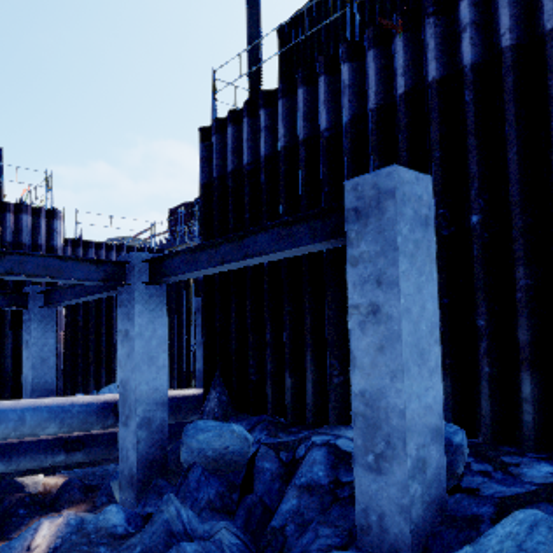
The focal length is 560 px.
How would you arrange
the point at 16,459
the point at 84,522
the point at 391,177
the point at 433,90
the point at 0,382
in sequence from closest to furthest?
the point at 391,177 < the point at 84,522 < the point at 433,90 < the point at 16,459 < the point at 0,382

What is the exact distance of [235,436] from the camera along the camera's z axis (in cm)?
791

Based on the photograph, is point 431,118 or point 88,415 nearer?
point 431,118

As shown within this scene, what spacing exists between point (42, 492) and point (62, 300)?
406 centimetres

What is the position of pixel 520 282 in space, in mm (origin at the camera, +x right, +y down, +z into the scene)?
(2844, 105, 6906)

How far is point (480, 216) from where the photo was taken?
7.36m

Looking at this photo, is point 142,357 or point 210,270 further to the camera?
point 142,357

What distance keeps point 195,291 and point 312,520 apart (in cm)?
2084

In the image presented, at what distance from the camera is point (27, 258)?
8.04 meters

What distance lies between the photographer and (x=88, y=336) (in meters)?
22.3

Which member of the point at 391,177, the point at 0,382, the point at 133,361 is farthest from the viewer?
the point at 0,382

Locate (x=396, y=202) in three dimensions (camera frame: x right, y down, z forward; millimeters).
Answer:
(1070, -658, 5313)

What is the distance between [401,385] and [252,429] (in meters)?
4.74

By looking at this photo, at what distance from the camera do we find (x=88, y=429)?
1017cm

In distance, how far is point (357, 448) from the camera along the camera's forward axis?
5.38 metres

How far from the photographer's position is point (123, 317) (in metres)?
9.12

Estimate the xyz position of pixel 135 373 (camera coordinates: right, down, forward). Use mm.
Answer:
(-2279, 1574, 8695)

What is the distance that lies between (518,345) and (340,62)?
538 centimetres

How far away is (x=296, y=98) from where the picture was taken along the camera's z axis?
1023 cm

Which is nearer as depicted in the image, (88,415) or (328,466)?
(328,466)

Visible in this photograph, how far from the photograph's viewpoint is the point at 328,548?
5339mm

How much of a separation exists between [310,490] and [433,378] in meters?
2.15

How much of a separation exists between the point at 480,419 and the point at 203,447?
3.74 metres
